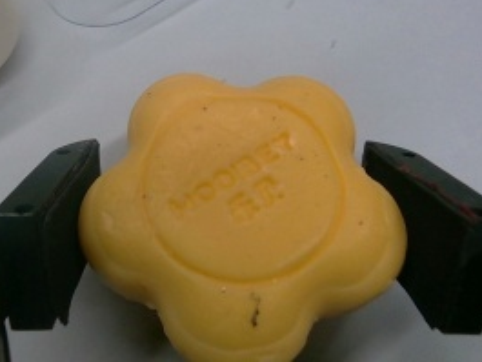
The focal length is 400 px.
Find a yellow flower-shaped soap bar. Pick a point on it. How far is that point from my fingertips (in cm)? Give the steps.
Where the fingertips would meet: pixel (224, 170), depth ≈ 11.4 cm
Yellow flower-shaped soap bar: pixel (242, 230), depth ≈ 6.3 cm
Ahead = object depth - fingertip depth = 6.3 - 11.4 = -5.1 cm
Right of the fingertips ≈ -0.1 cm
Down from the fingertips ≈ 0.6 cm
Distance = √(ahead² + right² + down²) = √((-5.1)² + (-0.1)² + 0.6²) = 5.1 cm
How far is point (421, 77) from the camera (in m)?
0.12
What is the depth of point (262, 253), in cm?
6.2
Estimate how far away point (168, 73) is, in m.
0.13
